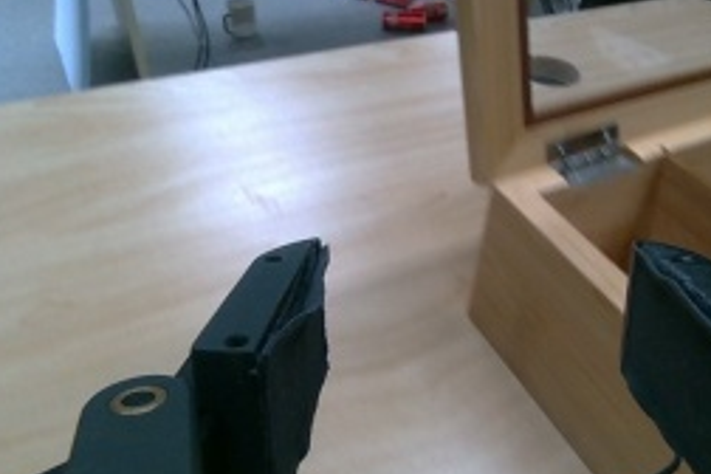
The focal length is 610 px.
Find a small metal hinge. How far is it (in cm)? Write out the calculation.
Pixel: (588, 156)
Edges: (586, 136), (599, 180)
Span in pixels = √((599 − 586)² + (180 − 136)²) = 46 px
True span ≈ 1.9 cm
Depth = focal length × true span / span in pixels = 610 × 1.9 / 46 = 25.2 cm
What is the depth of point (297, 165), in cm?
35.0
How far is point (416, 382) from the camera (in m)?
0.25
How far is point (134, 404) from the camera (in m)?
0.07
